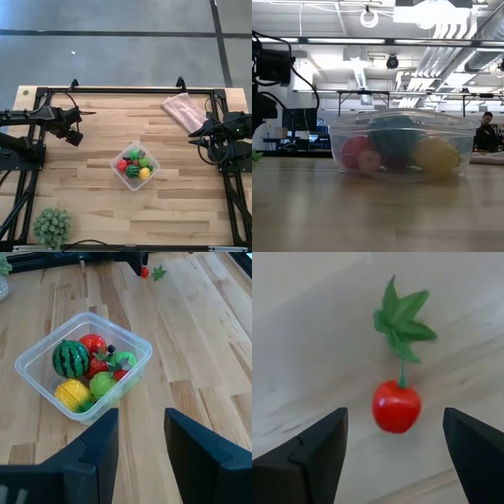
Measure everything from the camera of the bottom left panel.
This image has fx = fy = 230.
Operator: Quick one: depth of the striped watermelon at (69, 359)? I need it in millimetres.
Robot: 367 millimetres
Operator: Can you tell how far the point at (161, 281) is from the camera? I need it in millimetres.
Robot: 612 millimetres
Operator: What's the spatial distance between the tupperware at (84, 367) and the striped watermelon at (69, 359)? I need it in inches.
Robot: 1.1 inches
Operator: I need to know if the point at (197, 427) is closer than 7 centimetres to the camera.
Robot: no
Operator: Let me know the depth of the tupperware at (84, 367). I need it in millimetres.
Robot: 378 millimetres
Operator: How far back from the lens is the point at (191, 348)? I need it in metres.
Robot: 0.451 metres
